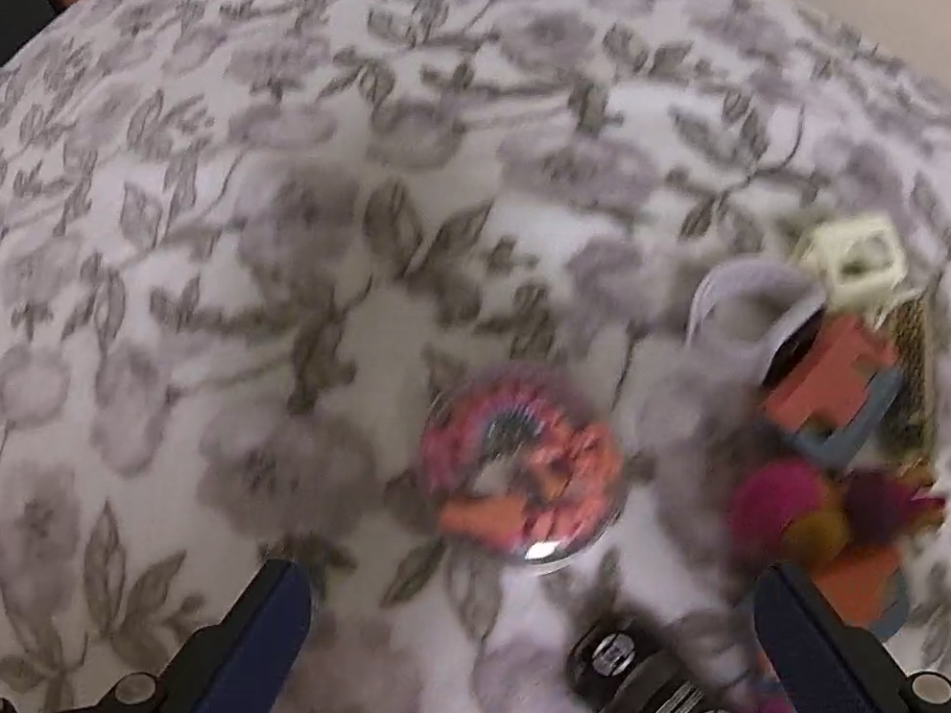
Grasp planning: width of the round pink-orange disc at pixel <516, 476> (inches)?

around 2.7 in

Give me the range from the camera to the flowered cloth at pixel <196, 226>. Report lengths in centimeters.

around 25.0 cm

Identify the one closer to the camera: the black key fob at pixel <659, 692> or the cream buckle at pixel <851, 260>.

the black key fob

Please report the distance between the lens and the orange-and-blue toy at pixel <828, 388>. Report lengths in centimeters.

around 21.0 cm

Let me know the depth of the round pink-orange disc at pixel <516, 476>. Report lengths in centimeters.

around 18.8 cm

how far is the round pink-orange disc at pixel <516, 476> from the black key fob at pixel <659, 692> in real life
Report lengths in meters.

around 0.083 m

